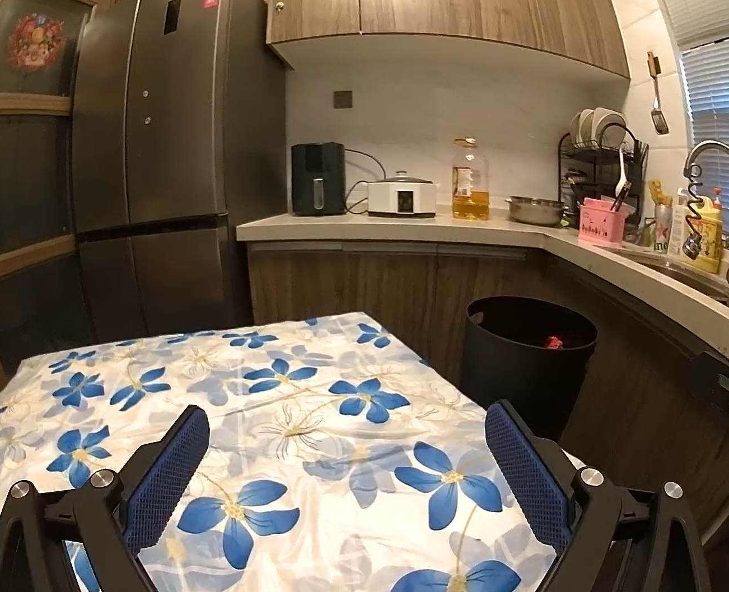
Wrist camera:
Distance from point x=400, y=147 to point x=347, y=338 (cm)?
113.7
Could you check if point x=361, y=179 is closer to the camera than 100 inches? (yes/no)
yes
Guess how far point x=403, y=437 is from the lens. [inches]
13.5
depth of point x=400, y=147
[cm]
144.7
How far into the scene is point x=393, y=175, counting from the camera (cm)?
149.0
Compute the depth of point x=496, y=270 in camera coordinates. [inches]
40.3
